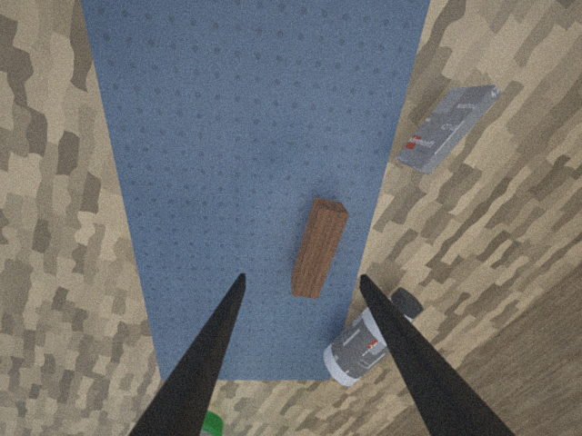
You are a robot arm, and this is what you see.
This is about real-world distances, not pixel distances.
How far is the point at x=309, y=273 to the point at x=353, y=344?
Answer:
approx. 106 millimetres
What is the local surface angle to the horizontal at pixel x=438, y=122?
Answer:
approx. 90 deg
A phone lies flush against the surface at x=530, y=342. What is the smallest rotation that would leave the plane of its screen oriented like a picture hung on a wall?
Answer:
approx. 0 deg
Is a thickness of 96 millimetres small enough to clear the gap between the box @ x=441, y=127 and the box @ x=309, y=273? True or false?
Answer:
false
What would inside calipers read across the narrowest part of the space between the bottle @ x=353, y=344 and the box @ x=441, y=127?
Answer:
approx. 128 millimetres
